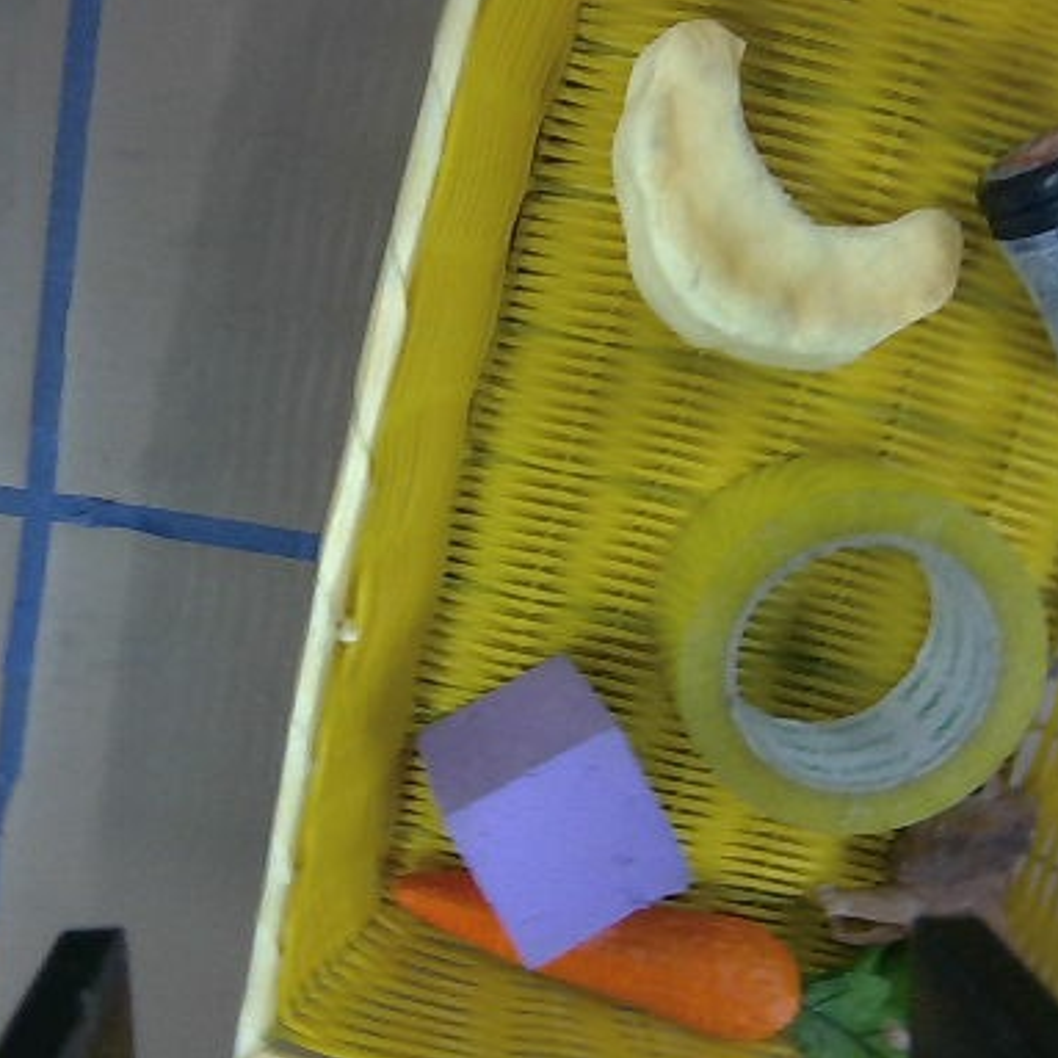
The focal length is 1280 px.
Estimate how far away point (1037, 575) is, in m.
0.434
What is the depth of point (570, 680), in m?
0.412
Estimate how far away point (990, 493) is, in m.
0.427
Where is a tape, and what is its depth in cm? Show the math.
Position in the image: (882, 769)
Edges: (672, 684), (1040, 598)
Size in pixels = sqrt((1040 - 672)**2 + (684 - 598)**2) = 378 px
Physical size ~ 11.2 cm
Depth = focal length * physical size / size in pixels = 1280 * 11.2 / 378 = 37.9 cm
